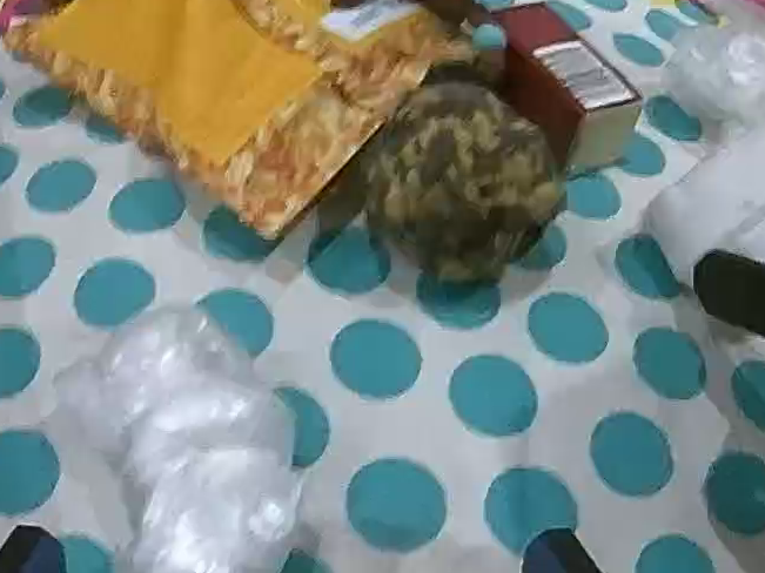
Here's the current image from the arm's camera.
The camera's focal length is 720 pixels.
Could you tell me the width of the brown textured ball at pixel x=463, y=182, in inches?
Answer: 1.9in
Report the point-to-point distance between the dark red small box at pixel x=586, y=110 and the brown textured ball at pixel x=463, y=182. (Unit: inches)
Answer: 2.8in
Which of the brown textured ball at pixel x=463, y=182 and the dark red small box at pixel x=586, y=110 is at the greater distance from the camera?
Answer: the dark red small box
